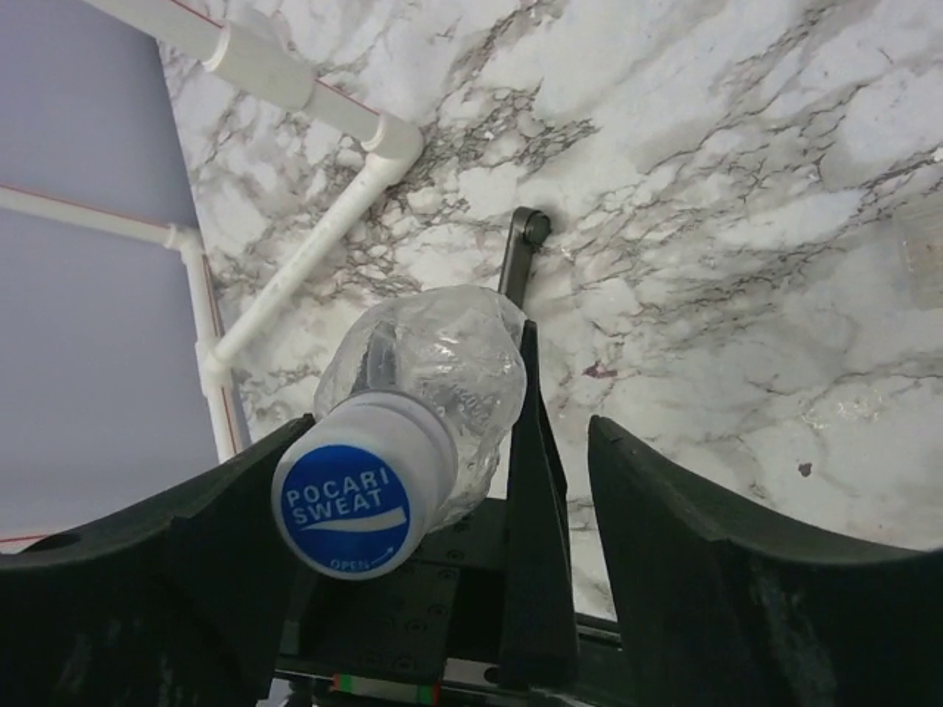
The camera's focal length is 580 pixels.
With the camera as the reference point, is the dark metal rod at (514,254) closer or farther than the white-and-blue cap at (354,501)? farther
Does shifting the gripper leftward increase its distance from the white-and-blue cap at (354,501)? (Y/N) N
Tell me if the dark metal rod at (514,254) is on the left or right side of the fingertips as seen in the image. right
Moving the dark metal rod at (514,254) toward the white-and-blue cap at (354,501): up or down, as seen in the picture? down
